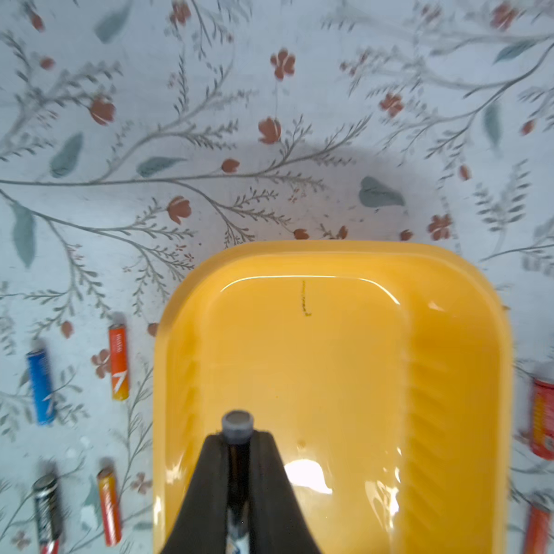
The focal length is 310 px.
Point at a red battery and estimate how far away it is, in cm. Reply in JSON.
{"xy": [546, 389], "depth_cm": 20.0}
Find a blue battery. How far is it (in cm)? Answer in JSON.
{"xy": [38, 364], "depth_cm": 19.0}
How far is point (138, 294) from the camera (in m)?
0.196
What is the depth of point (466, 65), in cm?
19.1
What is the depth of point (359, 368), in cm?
19.5
